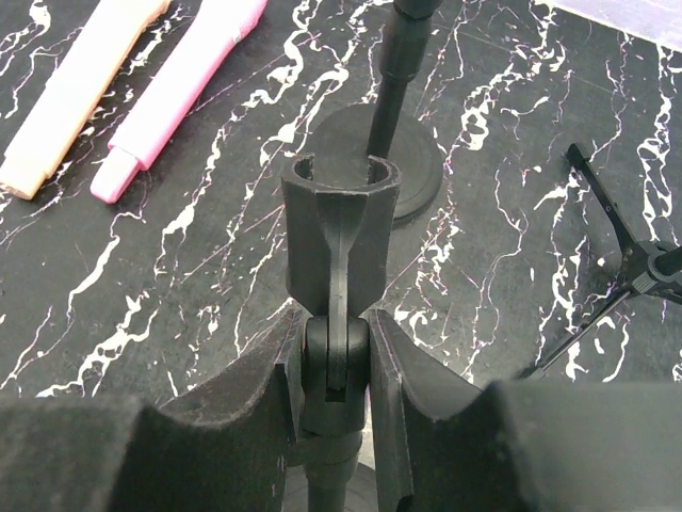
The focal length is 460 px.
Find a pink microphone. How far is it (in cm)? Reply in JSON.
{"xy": [211, 40], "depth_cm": 36.5}
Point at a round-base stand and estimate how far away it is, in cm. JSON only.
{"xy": [337, 141], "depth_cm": 35.7}
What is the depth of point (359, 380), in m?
0.134
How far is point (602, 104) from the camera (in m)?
0.418
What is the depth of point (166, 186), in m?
0.351
